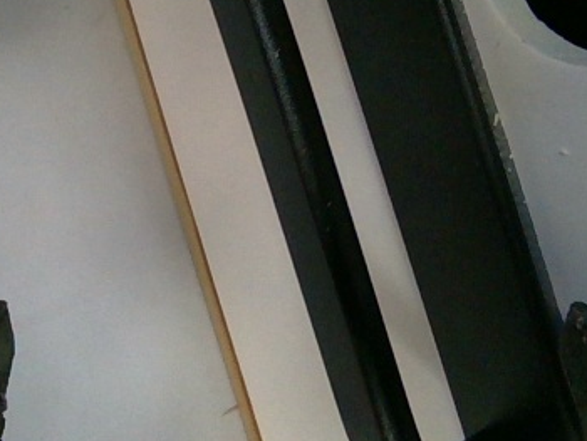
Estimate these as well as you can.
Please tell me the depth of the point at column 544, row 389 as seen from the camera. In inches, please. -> 4.7 inches
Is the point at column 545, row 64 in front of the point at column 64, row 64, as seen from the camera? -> yes
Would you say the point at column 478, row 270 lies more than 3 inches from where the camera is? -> yes
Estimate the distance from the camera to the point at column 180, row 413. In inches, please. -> 10.4 inches
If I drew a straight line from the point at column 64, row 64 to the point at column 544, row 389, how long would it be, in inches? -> 7.9 inches
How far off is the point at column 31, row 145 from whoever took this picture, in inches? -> 9.4 inches
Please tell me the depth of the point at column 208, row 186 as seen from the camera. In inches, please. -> 9.2 inches
